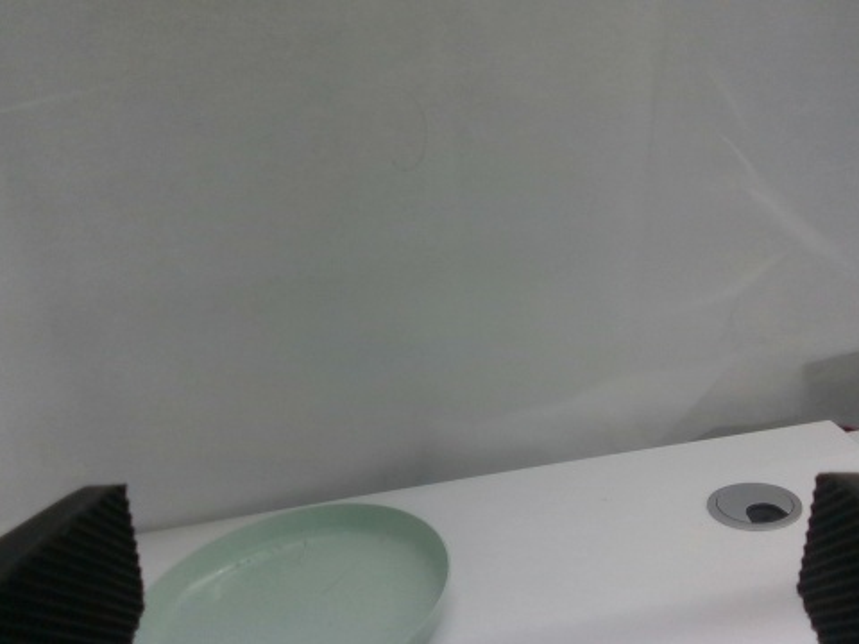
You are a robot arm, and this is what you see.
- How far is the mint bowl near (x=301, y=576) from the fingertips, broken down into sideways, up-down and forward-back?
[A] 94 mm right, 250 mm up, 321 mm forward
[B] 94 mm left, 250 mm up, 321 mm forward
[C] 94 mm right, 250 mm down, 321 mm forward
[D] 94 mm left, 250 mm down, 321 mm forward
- D
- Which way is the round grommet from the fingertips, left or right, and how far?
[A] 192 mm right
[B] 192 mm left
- A
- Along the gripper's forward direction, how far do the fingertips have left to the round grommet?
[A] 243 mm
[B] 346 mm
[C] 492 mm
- B
